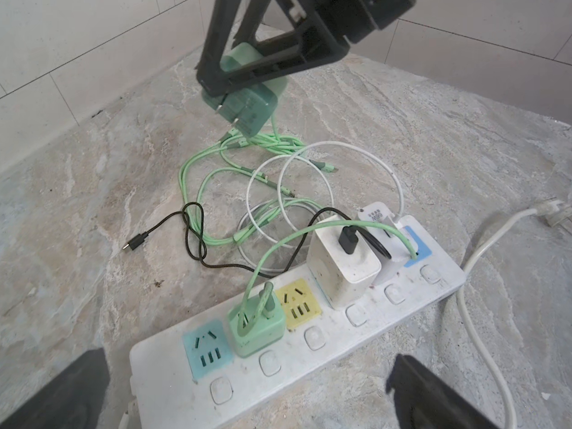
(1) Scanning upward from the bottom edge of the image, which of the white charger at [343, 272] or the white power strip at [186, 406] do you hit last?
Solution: The white charger
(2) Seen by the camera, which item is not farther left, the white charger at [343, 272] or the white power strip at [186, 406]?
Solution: The white charger
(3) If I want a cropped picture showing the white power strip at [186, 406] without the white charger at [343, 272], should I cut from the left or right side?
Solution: Right
